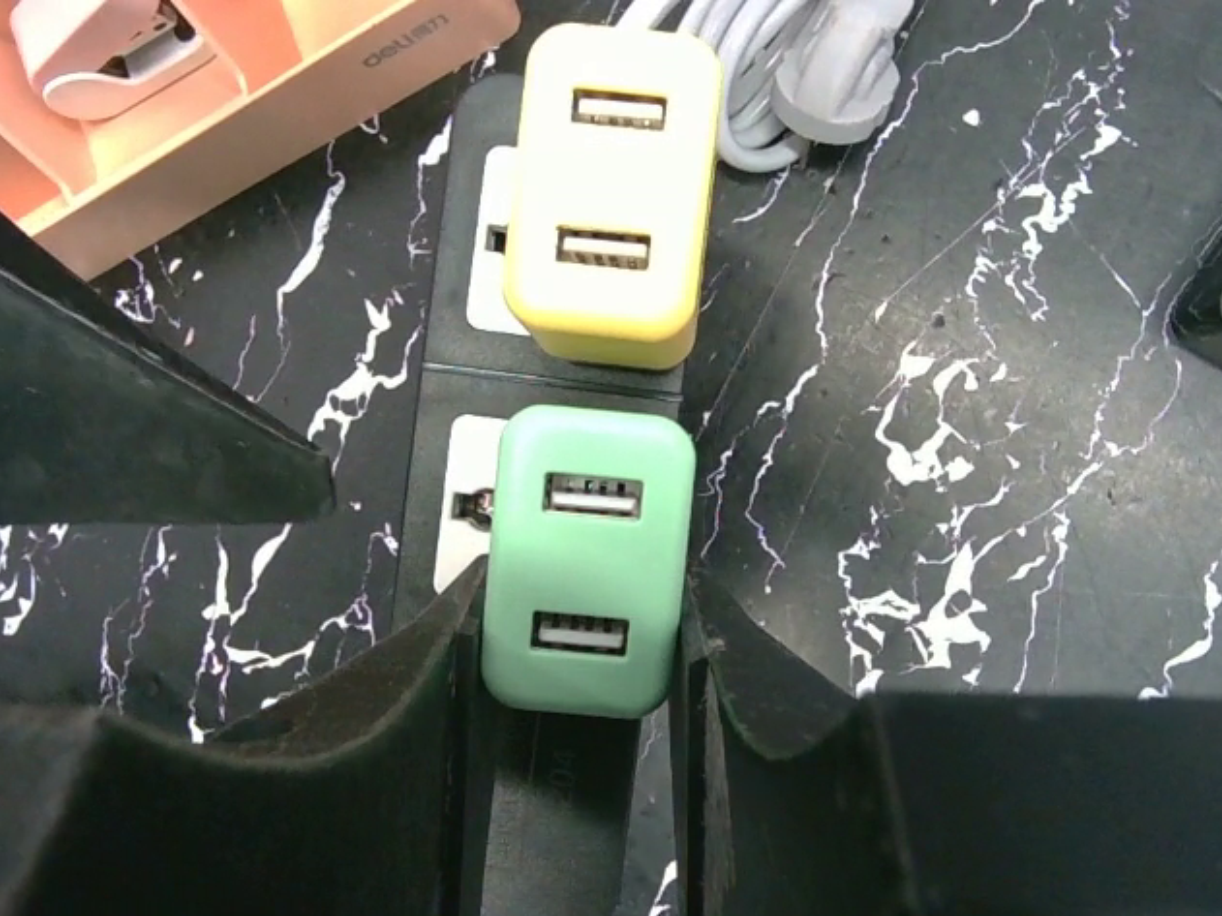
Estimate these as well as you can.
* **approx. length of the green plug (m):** 0.04
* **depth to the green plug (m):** 0.11
